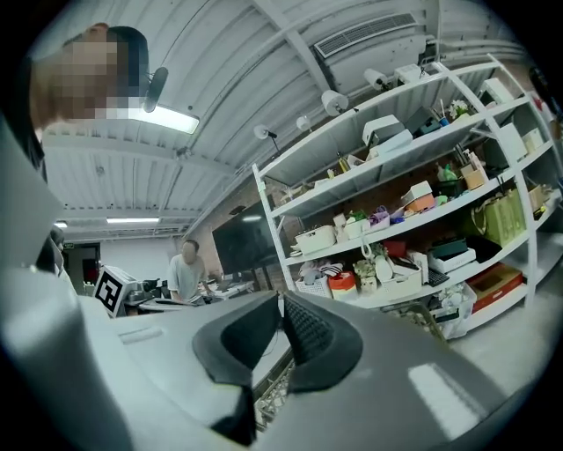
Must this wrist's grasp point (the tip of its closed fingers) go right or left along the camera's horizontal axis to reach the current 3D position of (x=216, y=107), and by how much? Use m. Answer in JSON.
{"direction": "left", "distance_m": 0.758}

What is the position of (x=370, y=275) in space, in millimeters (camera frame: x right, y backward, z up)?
(636, -814, -355)

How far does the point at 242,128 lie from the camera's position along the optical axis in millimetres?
1597

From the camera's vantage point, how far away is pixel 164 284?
2816mm

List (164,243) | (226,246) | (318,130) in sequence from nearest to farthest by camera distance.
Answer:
1. (318,130)
2. (226,246)
3. (164,243)

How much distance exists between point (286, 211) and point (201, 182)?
7.533 ft

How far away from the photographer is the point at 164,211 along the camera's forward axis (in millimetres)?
2703

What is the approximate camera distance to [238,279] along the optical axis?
217.2 centimetres

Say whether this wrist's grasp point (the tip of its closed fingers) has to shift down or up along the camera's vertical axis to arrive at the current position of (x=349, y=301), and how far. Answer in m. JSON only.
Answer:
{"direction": "down", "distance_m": 0.465}

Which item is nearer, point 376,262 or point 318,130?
point 376,262

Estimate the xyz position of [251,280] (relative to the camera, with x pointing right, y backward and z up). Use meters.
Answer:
(-0.514, -2.132, -0.934)

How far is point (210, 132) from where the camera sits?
1.483 metres

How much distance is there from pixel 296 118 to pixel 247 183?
4.323ft

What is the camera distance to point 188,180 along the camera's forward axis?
2199 millimetres

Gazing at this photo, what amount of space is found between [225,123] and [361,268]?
7.265ft

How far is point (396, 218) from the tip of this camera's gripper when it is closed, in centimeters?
92.4

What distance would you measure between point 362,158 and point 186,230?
16.586 ft

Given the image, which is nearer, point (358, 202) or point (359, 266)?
point (359, 266)

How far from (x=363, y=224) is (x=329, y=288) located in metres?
0.528

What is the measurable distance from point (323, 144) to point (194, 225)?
148.29 inches

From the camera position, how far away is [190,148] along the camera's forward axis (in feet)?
5.174

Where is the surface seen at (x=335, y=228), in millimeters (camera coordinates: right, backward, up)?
(404, -953, -24)

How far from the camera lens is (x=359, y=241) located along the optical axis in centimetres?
73.5

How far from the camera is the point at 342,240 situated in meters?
0.848

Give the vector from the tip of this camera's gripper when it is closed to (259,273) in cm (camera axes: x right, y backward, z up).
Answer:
(-35.4, -195.3, -72.2)

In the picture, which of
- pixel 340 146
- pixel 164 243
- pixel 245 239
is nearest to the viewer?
pixel 340 146
